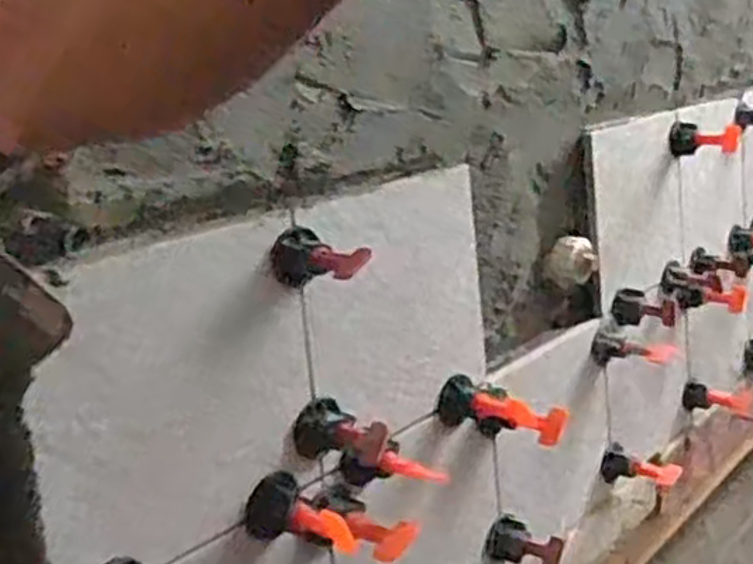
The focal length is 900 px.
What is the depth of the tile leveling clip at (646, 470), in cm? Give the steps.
Edge pixels: (601, 458), (678, 482)
Physical size: about 6.5 cm
Size in the image = sqrt((678 - 601)^2 + (482 - 458)^2) = 81 px
Distance from the camera = focal length * physical size / size in the image = 900 * 6.5 / 81 = 72.2 cm
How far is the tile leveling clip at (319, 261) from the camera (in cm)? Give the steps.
Edge pixels: (272, 244), (360, 272)
Physical size: about 4.7 cm
Size in the image = sqrt((360 - 272)^2 + (272 - 244)^2) = 92 px
Distance from the camera = focal length * physical size / size in the image = 900 * 4.7 / 92 = 46.0 cm
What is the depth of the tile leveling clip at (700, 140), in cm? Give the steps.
Edge pixels: (667, 139), (741, 142)
Physical size: about 6.6 cm
Size in the image = sqrt((741 - 667)^2 + (142 - 139)^2) = 74 px
Distance from the camera = focal length * physical size / size in the image = 900 * 6.6 / 74 = 80.3 cm
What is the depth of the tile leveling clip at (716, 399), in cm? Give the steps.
Edge pixels: (682, 396), (751, 402)
Physical size: about 6.6 cm
Size in the image = sqrt((751 - 682)^2 + (402 - 396)^2) = 69 px
Distance from the camera = focal length * physical size / size in the image = 900 * 6.6 / 69 = 86.1 cm
